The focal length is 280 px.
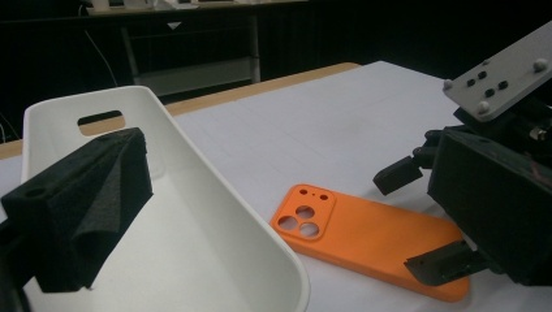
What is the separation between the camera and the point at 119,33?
1425mm

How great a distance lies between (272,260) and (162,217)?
6.61 inches

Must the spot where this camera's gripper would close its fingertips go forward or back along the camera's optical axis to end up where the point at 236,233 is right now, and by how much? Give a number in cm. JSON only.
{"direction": "forward", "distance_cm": 5.9}

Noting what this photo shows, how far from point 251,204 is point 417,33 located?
134.8cm

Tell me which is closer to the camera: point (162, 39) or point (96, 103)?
point (96, 103)

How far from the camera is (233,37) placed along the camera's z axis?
1.83 meters

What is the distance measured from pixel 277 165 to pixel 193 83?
163.6 centimetres

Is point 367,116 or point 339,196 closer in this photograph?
point 339,196

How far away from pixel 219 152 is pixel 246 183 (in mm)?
74

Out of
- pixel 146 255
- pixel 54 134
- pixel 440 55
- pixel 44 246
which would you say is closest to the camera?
pixel 44 246

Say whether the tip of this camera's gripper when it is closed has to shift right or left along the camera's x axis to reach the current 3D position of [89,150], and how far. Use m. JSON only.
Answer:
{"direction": "left", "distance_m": 0.052}

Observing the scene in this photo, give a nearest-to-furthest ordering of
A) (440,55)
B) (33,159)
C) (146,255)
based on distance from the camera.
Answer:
(33,159)
(146,255)
(440,55)

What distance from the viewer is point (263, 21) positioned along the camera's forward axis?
216.8 cm

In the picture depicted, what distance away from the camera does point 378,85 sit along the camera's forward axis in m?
0.56

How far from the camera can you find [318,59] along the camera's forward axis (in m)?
1.54

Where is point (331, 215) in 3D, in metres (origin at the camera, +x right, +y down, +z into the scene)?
(0.049, 0.053, 0.253)

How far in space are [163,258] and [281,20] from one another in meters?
2.35

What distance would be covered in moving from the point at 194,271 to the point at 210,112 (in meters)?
0.29

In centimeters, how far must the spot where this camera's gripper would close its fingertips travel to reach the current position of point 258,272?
8.4

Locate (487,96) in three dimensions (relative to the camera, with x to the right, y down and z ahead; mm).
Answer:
(135, -38, 180)

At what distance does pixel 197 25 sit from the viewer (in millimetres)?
1688

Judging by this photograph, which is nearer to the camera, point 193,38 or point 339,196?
point 339,196

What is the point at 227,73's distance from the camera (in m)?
1.89

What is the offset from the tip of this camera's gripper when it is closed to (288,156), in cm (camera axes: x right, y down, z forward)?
(1.0, 0.5, 24.2)

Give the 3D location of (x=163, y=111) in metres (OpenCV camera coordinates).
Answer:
(-0.095, -0.038, 0.238)

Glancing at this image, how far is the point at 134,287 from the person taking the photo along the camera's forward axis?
205 millimetres

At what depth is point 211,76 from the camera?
1847 millimetres
